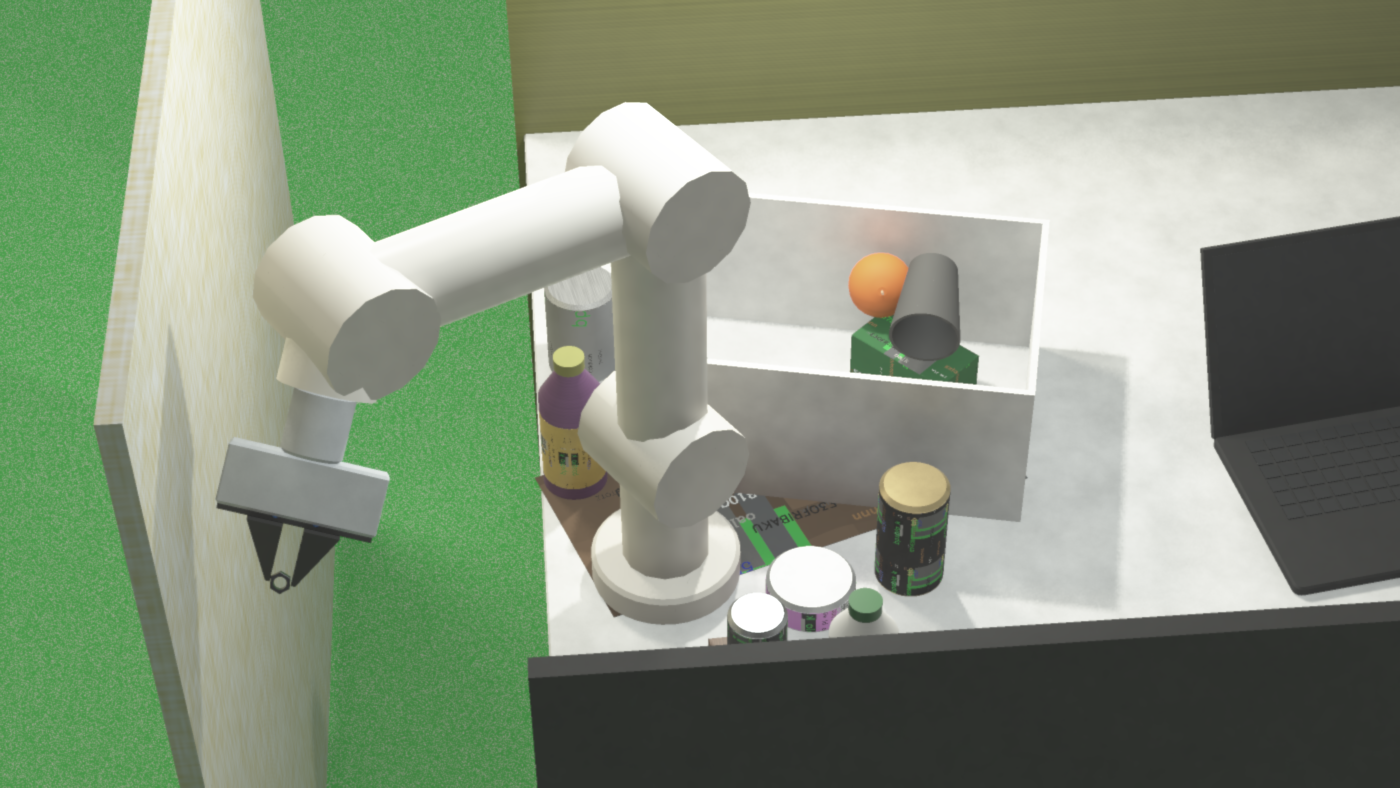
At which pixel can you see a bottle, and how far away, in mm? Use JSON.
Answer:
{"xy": [563, 426], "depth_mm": 2424}

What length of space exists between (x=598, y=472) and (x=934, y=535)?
1.153 ft

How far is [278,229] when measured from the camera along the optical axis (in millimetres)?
2844

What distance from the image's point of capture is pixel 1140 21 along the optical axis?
9.473 ft

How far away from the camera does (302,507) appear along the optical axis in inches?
81.07

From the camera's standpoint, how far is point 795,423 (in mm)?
2420

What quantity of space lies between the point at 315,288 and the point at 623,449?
1.214 ft

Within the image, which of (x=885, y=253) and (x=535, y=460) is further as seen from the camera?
(x=535, y=460)

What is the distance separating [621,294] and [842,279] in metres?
0.527

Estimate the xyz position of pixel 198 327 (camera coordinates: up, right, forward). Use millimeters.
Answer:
(57, -432, 2173)

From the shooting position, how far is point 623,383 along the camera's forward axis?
7.274ft

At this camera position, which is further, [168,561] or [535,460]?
[535,460]

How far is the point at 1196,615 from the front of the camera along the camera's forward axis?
6.209 feet

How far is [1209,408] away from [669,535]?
58.8 cm

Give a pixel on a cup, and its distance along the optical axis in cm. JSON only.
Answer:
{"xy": [928, 310], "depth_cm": 245.2}

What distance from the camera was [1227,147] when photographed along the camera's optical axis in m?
2.898

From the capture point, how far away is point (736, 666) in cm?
186.3

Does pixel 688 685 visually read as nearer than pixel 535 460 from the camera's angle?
Yes

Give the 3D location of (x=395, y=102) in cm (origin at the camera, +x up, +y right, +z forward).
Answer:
(46.1, -48.1, 399.0)
